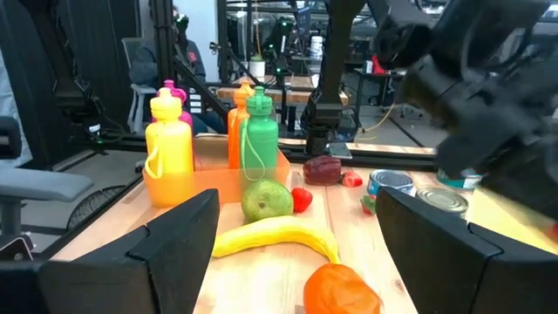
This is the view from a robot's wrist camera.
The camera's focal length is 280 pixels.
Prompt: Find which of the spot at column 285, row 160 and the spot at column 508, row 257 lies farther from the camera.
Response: the spot at column 285, row 160

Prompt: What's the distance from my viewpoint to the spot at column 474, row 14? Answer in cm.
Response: ~23.4 cm

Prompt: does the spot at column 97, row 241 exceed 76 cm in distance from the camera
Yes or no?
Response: no

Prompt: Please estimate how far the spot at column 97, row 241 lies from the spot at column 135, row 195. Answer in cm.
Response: ~13.1 cm

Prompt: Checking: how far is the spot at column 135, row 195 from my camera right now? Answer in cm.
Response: ~51.9 cm

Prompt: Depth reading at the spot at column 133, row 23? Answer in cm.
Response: ~336.8 cm

